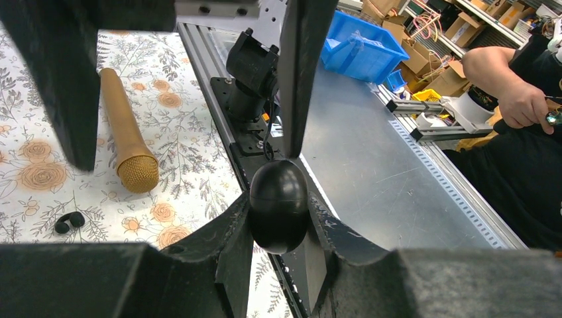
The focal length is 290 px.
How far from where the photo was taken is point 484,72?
81.5 centimetres

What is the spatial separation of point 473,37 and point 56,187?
4168mm

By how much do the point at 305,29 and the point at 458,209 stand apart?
0.651 meters

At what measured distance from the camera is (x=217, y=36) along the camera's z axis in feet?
2.276

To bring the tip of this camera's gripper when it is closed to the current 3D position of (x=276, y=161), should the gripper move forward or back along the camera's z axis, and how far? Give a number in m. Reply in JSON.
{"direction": "back", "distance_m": 0.028}

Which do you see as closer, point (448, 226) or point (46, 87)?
point (46, 87)

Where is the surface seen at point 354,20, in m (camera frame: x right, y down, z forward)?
(0.214, -0.416, 0.834)

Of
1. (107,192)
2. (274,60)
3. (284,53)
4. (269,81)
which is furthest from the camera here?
(269,81)

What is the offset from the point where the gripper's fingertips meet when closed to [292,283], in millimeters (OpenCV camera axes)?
(15, 138, 218)

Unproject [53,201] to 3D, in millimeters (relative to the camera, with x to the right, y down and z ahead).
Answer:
(-259, 45, 319)

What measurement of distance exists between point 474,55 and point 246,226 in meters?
1.009

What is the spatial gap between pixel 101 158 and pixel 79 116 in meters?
0.310

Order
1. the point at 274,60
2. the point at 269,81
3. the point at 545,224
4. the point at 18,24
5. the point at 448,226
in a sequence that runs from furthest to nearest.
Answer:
1. the point at 545,224
2. the point at 448,226
3. the point at 269,81
4. the point at 274,60
5. the point at 18,24

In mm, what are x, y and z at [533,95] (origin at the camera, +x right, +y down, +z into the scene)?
(586, -155, 658)

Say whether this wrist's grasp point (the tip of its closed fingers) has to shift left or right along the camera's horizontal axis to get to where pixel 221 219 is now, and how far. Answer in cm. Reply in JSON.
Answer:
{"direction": "left", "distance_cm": 1.9}

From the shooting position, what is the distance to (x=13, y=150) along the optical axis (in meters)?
0.338

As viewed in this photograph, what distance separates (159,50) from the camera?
0.573m

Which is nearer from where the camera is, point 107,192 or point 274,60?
point 107,192

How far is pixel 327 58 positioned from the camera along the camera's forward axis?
77.7cm

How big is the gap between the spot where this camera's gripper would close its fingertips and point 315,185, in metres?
0.351

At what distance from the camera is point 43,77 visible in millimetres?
97

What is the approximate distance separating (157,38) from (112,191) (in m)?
0.388

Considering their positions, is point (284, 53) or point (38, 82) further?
point (284, 53)

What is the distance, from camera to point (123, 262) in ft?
0.108

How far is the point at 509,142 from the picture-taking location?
2.895 feet

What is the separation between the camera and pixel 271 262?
376 mm
